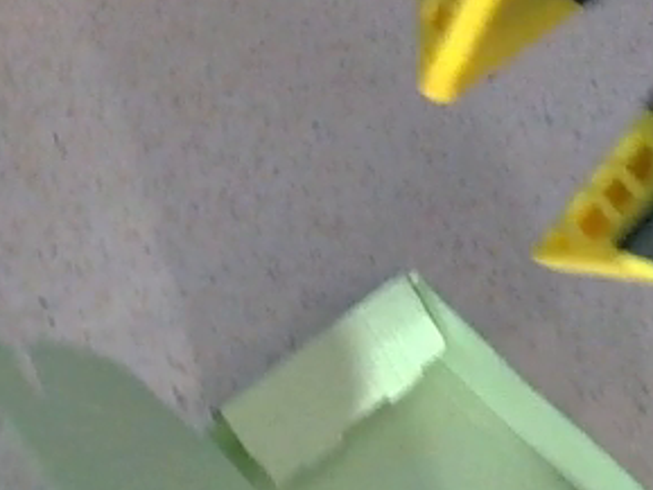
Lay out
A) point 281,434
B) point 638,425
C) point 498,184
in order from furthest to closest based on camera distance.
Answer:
point 498,184 → point 638,425 → point 281,434

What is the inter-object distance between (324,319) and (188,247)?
7.7 cm

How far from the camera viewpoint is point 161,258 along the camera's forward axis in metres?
0.430

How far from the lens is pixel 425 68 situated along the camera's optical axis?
304 mm

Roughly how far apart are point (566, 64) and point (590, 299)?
0.161 metres

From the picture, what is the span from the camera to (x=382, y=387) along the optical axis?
36.7 centimetres

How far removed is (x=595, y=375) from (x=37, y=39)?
0.362m

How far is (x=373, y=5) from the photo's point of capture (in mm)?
538

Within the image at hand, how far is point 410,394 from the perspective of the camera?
1.285 ft

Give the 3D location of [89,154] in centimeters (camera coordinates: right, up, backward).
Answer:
(-12.6, 4.8, -46.6)

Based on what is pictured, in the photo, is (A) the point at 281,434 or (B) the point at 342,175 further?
(B) the point at 342,175

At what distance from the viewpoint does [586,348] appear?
1.334 feet

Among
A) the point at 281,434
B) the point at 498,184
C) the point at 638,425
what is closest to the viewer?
the point at 281,434

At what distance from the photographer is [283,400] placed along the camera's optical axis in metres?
0.350

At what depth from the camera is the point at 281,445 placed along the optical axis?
348 mm

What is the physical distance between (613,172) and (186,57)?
0.325 meters

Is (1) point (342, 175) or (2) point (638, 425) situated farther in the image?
(1) point (342, 175)

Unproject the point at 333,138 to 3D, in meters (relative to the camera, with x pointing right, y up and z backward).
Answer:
(0.004, 0.058, -0.476)

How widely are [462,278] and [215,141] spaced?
0.497 ft

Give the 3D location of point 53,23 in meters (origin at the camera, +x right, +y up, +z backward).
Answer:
(-0.163, 0.133, -0.522)

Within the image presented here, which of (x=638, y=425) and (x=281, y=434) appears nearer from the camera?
(x=281, y=434)

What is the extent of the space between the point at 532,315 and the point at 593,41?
20.0 centimetres

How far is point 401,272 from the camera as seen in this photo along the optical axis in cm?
42.8
